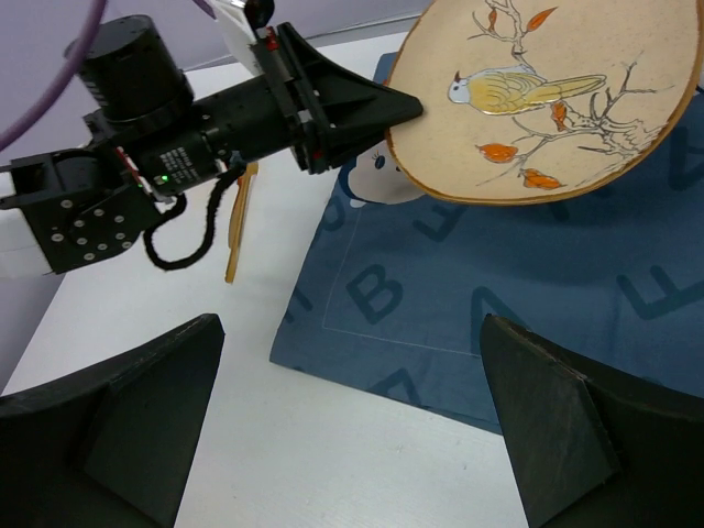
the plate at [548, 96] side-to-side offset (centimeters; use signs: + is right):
+13.0
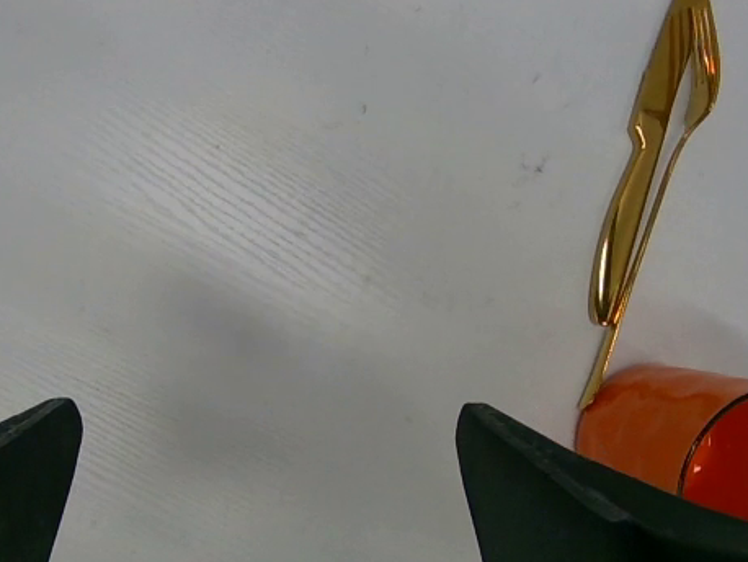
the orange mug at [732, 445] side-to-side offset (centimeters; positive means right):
+24.2
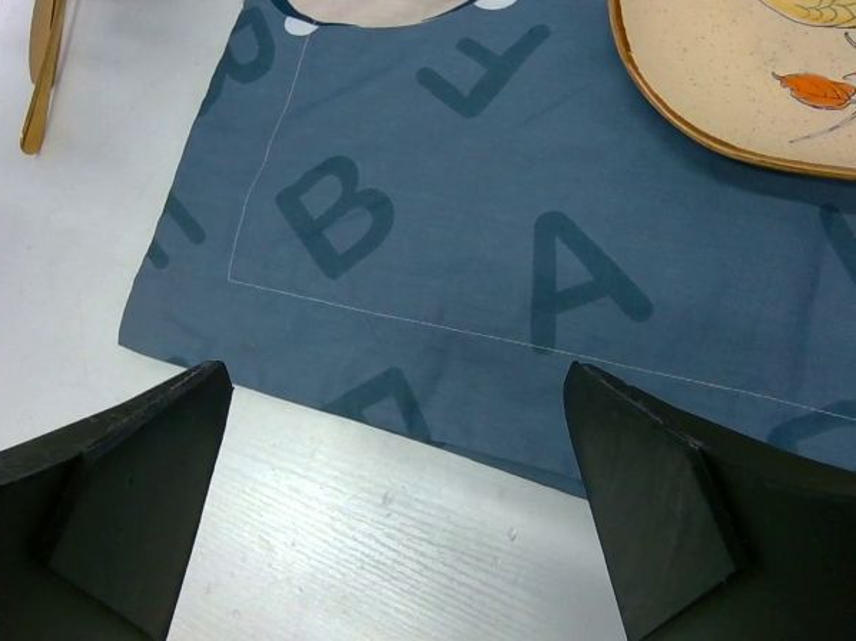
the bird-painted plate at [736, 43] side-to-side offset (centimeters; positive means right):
+14.1
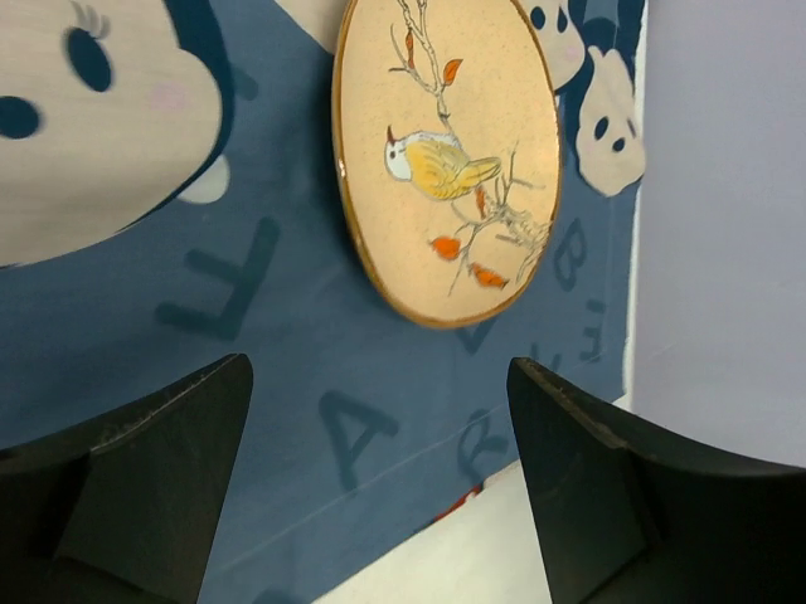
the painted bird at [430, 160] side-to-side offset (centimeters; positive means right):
+2.2
